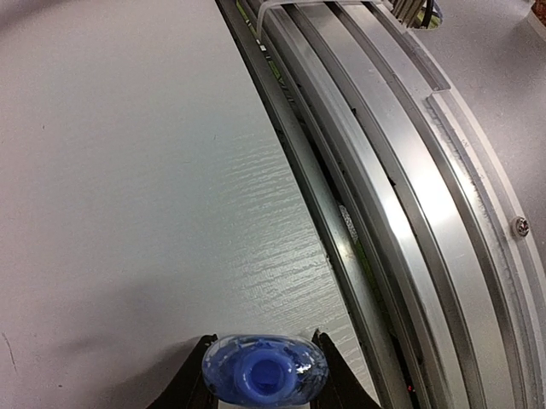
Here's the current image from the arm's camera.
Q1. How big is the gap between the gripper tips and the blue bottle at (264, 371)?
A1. 3.2cm

